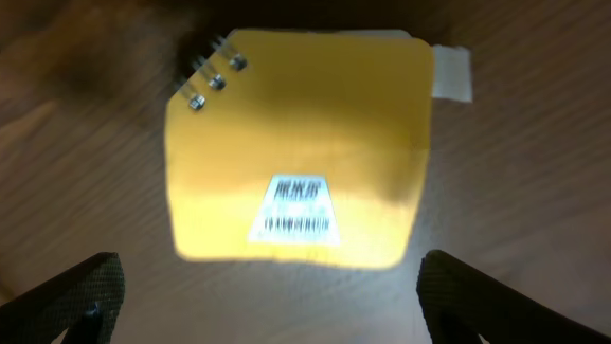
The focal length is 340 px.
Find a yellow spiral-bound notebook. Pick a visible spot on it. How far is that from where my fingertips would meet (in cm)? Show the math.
Where the fingertips would meet: at (268, 278), depth ≈ 9.5 cm
Yellow spiral-bound notebook: at (299, 111), depth ≈ 9.9 cm
Forward = object depth - fingertip depth = 9.9 - 9.5 = 0.4 cm
Right of the fingertips ≈ 0.9 cm
Down from the fingertips ≈ -4.6 cm
Total distance = √(forward² + right² + down²) = √(0.4² + 0.9² + (-4.6)²) = 4.7 cm
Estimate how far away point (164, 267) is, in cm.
15.9
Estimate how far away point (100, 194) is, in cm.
14.1
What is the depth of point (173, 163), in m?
0.108
